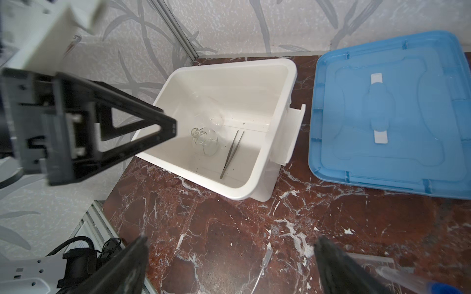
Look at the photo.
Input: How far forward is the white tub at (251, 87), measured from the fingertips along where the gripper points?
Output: 31.4 centimeters
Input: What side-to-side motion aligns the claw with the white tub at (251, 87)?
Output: 5.2 centimeters to the right
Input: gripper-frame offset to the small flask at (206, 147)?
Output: 6.2 centimeters to the left; 13.4 centimeters down; 38.1 centimeters forward
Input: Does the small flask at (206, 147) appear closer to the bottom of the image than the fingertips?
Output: no
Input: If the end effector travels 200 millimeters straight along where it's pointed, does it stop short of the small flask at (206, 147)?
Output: yes
